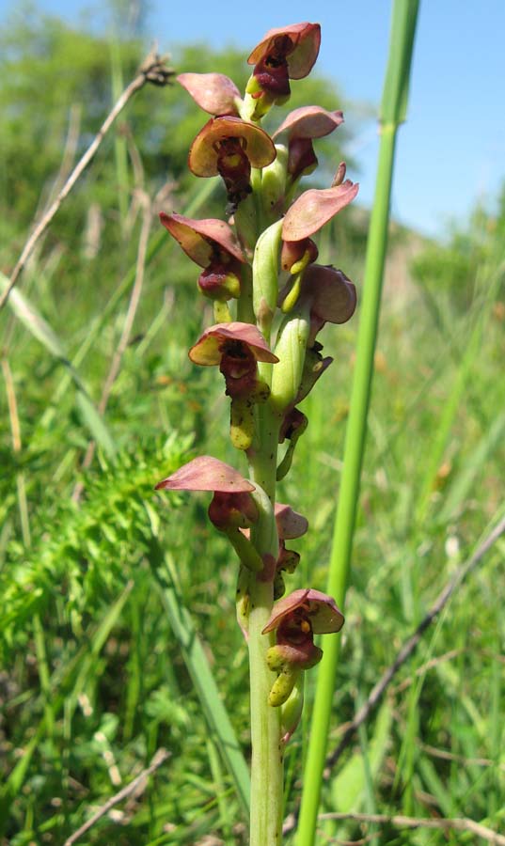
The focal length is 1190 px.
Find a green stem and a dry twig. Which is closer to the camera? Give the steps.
Green stem: pixel (260, 645), depth ≈ 16.9 cm
Dry twig: pixel (125, 330), depth ≈ 29.6 cm
Depths: 16.9 < 29.6
Answer: green stem
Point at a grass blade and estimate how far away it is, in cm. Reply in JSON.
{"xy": [200, 675], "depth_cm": 19.8}
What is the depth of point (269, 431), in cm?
17.1
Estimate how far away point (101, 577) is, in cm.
21.6
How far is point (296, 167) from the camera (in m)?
0.182
